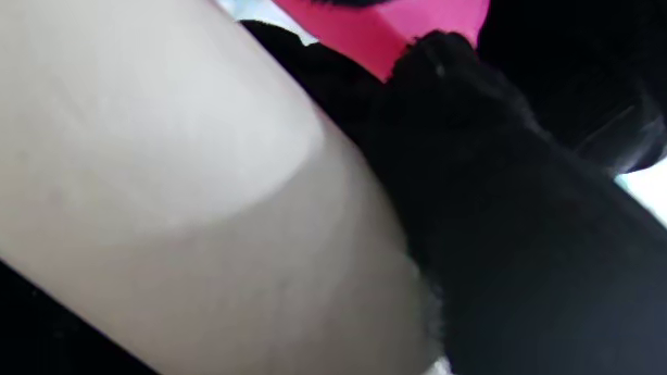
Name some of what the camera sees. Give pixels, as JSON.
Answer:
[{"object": "white roll", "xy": [141, 175]}]

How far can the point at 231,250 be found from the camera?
0.263ft

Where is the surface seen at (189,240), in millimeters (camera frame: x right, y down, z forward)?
(-20, 7, 78)

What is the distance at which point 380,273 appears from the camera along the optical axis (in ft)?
0.288

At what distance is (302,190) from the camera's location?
0.273 feet

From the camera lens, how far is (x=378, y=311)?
0.088 m

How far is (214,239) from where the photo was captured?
79mm

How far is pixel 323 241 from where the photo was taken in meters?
0.084

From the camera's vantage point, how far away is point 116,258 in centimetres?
7.7

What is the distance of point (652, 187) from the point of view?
1.065 meters
